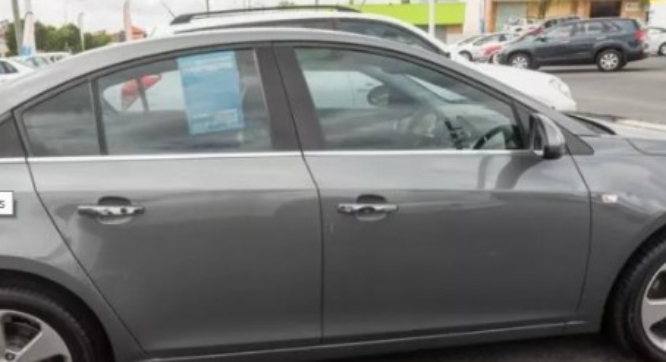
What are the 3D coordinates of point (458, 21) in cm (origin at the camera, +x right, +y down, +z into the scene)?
(1291, -1656, 7229)

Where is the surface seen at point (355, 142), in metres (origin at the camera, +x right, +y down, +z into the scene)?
(0.09, -0.15, 2.71)

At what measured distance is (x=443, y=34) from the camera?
72.4m

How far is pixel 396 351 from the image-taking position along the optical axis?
2824 mm

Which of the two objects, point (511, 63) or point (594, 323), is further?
point (511, 63)

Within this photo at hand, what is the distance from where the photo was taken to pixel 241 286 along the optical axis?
100 inches

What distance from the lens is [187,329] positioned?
2557 millimetres

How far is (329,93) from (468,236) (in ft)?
2.63

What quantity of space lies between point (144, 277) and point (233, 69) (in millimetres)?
887

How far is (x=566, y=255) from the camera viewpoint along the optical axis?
288cm

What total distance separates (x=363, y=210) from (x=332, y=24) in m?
4.98

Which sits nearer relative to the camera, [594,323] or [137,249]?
[137,249]

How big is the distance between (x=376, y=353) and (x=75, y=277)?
1248 mm

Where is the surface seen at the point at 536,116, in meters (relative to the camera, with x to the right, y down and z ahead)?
(0.81, -0.26, 2.81)

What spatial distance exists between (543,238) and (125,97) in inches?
69.6

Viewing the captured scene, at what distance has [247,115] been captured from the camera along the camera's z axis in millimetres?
2627

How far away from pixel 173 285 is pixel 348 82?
1.08 metres

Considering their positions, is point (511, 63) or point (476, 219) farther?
point (511, 63)

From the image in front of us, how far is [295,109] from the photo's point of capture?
2.65 metres

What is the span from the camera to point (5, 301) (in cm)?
234

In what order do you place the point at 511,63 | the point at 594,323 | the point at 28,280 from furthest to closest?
the point at 511,63, the point at 594,323, the point at 28,280

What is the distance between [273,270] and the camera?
2550 millimetres

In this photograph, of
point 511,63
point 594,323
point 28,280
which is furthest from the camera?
point 511,63
